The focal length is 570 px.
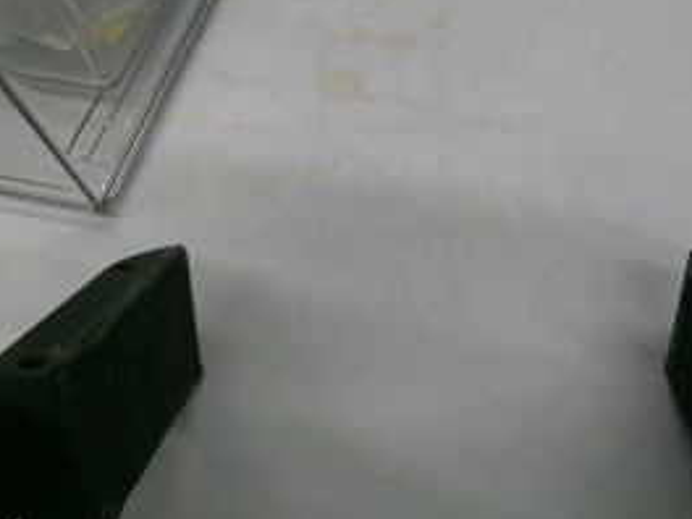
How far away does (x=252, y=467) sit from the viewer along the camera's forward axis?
94 millimetres

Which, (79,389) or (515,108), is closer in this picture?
(79,389)

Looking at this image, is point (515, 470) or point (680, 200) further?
point (680, 200)

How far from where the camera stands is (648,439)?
93mm

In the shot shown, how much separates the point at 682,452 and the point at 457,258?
5.1cm

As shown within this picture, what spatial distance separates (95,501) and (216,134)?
80mm

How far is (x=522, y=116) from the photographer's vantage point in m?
0.12

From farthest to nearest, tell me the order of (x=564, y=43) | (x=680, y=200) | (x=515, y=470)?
1. (x=564, y=43)
2. (x=680, y=200)
3. (x=515, y=470)

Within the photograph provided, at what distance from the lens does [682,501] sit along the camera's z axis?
0.09 metres

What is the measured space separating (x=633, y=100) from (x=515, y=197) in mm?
40

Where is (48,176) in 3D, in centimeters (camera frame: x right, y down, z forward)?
(-6.1, -1.7, 12.1)

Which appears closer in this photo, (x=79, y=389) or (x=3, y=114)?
(x=79, y=389)

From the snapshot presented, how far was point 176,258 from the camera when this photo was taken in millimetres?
85

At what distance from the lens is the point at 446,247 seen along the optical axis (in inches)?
4.33

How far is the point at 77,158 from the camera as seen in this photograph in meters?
0.12

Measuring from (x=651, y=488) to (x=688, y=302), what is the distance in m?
0.03

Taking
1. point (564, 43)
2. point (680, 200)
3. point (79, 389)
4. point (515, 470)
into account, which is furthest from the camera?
point (564, 43)

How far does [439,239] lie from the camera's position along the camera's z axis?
0.11 m

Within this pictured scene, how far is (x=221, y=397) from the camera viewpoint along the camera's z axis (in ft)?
0.33

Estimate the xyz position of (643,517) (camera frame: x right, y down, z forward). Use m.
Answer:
(0.048, 0.041, 0.087)

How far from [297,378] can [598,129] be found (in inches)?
3.28

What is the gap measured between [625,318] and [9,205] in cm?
12.2

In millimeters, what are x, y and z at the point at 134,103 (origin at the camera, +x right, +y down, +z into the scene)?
(-46, -34, 128)
